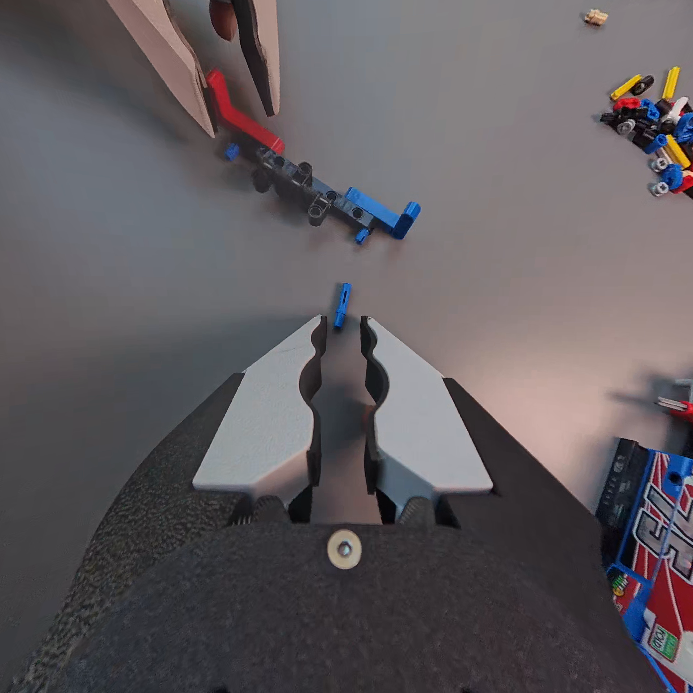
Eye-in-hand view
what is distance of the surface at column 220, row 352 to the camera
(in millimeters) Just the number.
148
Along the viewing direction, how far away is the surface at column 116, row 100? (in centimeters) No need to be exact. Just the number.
15
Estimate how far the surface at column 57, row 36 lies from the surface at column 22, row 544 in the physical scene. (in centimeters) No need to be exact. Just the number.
25
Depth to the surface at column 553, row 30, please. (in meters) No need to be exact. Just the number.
0.19
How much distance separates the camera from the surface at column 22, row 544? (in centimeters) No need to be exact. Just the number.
13
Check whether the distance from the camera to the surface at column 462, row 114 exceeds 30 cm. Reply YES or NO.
NO
